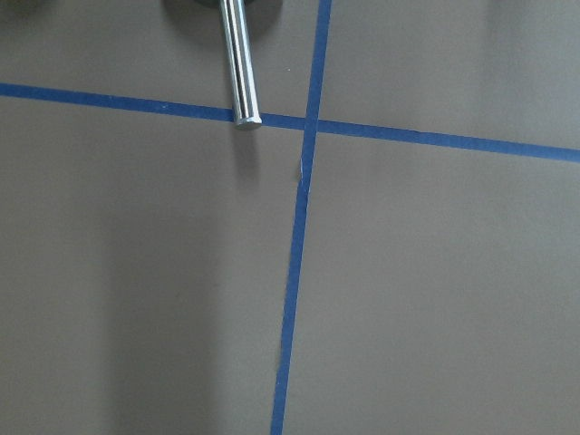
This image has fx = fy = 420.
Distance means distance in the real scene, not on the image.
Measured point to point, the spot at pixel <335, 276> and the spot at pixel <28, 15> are 32 cm apart.
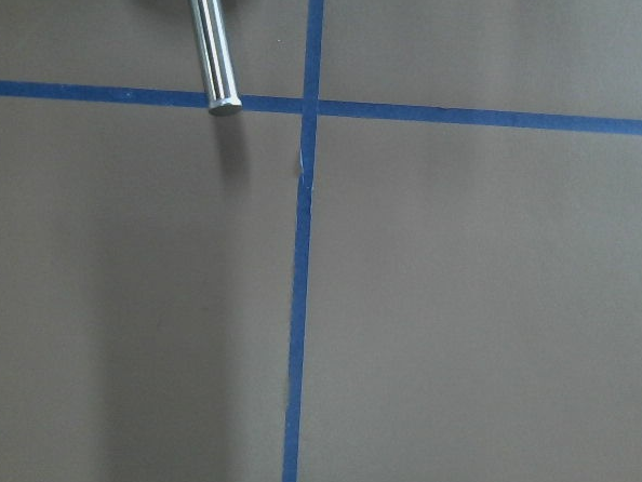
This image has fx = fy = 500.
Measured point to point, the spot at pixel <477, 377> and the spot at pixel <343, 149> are 18 cm apart.
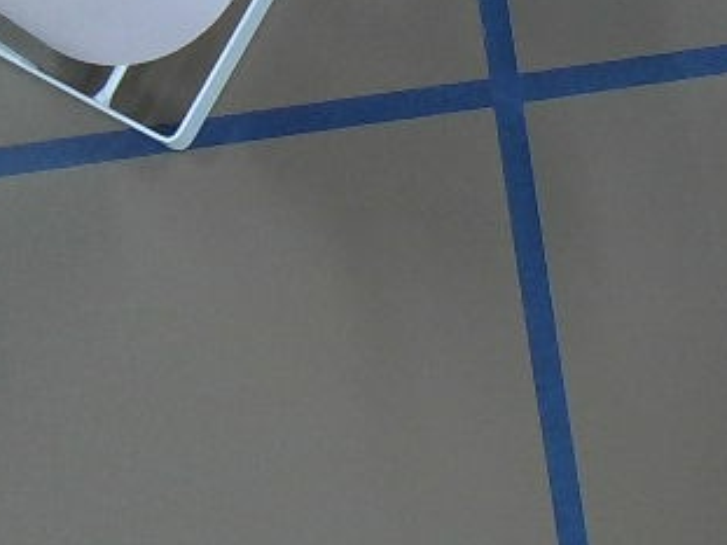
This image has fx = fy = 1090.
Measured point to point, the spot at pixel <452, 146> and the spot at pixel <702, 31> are 9 cm apart.
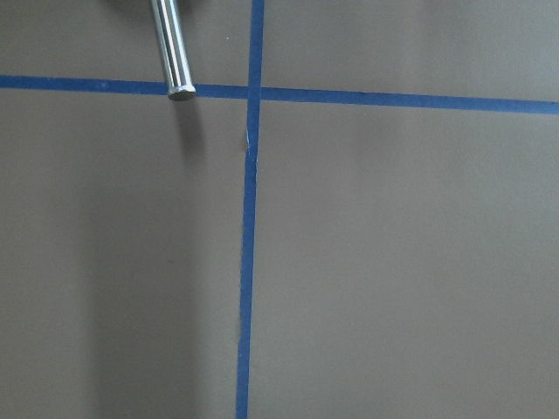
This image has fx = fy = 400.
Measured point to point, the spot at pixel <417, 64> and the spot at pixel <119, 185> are 26 cm apart.
